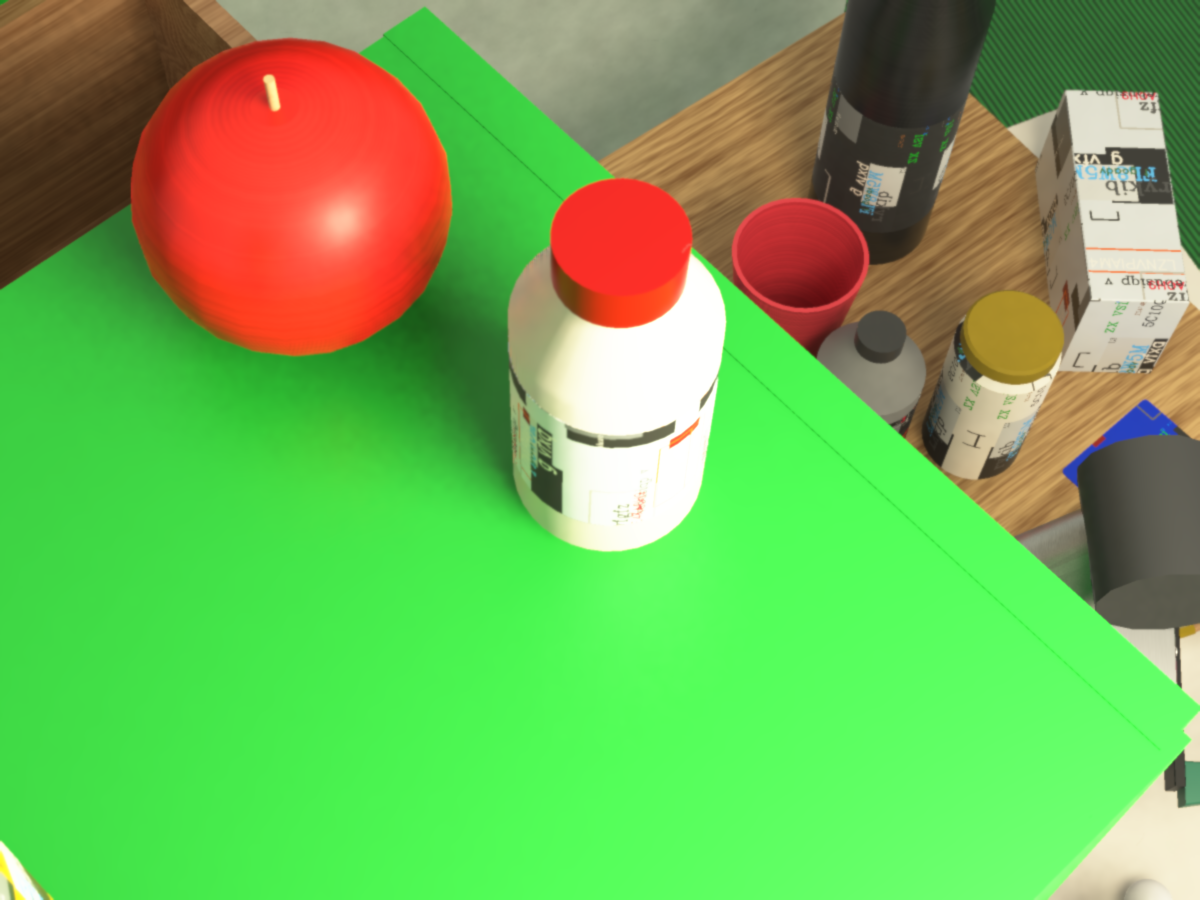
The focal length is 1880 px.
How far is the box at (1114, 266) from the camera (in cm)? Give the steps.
Physical size ~ 19.4 cm
Edge pixels: (1093, 91), (1128, 372)
Apparent size = sqrt((1128 - 1093)**2 + (372 - 91)**2) = 283 px
Depth = focal length * physical size / apparent size = 1880 * 19.4 / 283 = 128.9 cm
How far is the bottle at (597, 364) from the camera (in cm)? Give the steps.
Physical size ~ 4.7 cm
Edge pixels: (509, 364), (719, 364)
Apparent size = 719 - 509 = 210 px
Depth = focal length * physical size / apparent size = 1880 * 4.7 / 210 = 42.1 cm
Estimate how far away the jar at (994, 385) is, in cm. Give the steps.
Physical size ~ 6.4 cm
Edge pixels: (944, 362), (1039, 407)
Apparent size = sqrt((1039 - 944)**2 + (407 - 362)**2) = 105 px
Depth = focal length * physical size / apparent size = 1880 * 6.4 / 105 = 114.6 cm
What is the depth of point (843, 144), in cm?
123.0
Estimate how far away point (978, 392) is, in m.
1.149
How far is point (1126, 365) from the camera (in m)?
1.279
